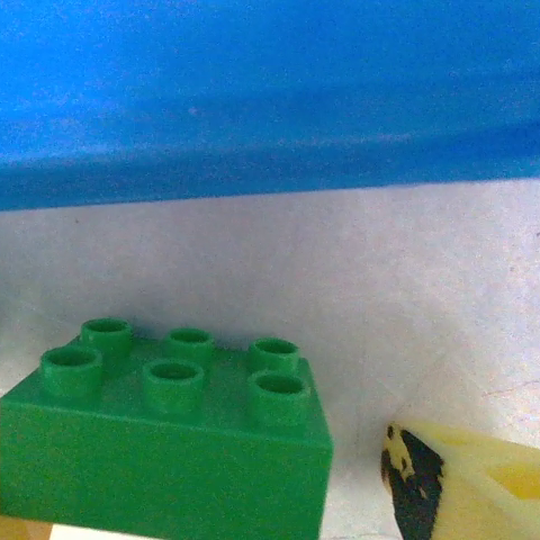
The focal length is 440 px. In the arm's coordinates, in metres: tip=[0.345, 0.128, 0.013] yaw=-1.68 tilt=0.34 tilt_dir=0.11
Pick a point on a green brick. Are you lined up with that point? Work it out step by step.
Green brick: at (168, 433)
Spot straight below the gripper: (225, 438)
Offset right in the image ~ -0.006 m
Offset up in the image ~ 0.016 m
Image right, in the arm's axes = (cos(yaw), sin(yaw)) = (cos(-1.68), sin(-1.68)) = (-0.109, -0.994)
Image up, in the arm's axes = (-sin(yaw), cos(yaw)) = (0.994, -0.109)
Move = offset right * image right + offset up * image up = -0.006 * (-0.109, -0.994) + 0.016 * (0.994, -0.109) = (0.017, 0.004) m
Goal = tip + move = (0.345, 0.128) + (0.017, 0.004) = (0.362, 0.132) m
Distance to move = sqrt(0.017**2 + 0.004**2) = 0.017 m
Lined up (within 0.02 m)? 0.017 < 0.02, so yes
